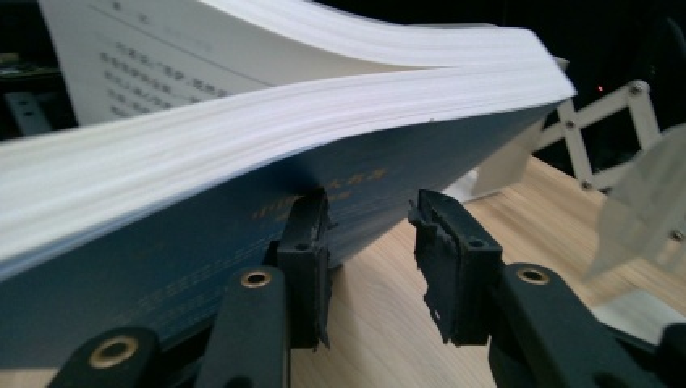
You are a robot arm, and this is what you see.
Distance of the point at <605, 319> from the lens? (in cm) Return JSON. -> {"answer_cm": 27.5}
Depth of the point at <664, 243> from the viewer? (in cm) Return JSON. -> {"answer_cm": 29.0}
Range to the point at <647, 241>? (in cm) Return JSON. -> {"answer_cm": 28.9}
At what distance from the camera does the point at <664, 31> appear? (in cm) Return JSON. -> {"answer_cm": 114.6}
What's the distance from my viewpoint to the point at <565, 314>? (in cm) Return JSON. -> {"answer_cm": 5.8}
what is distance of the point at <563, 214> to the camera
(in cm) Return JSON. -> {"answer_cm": 38.5}
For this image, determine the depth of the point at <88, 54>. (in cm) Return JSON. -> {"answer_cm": 17.2}
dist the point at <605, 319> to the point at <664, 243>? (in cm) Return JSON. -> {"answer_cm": 8.4}
